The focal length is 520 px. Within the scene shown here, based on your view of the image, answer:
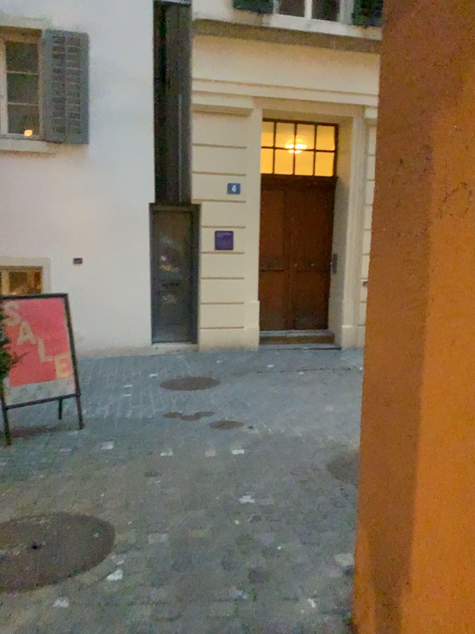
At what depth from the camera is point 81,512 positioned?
2791 millimetres

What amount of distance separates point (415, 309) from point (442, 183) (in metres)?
0.33

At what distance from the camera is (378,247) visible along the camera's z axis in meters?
1.63

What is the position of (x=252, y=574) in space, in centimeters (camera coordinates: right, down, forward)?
(7, 111, 221)

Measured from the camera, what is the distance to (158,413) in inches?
184

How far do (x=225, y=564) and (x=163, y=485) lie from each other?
3.07 feet

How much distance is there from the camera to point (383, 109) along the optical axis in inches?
63.2

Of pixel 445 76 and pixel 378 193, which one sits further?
pixel 378 193

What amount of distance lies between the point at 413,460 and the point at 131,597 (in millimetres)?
1345

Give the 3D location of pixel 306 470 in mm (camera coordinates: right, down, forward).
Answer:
(448, 1022, 3342)

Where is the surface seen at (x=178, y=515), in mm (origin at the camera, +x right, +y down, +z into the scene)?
(-307, 1076, 2754)

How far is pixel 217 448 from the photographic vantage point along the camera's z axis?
377 cm

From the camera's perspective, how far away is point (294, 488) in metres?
3.09

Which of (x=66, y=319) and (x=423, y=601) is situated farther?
(x=66, y=319)

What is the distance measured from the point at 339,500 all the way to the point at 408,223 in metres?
1.98

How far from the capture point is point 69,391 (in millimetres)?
4438

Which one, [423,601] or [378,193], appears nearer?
[423,601]

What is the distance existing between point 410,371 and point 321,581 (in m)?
1.24

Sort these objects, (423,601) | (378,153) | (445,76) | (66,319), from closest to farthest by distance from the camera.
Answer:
1. (445,76)
2. (423,601)
3. (378,153)
4. (66,319)

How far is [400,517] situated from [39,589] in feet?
4.96

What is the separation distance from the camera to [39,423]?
4.38m

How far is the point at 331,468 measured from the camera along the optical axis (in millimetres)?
3383

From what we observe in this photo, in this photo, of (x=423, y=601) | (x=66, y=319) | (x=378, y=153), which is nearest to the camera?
(x=423, y=601)
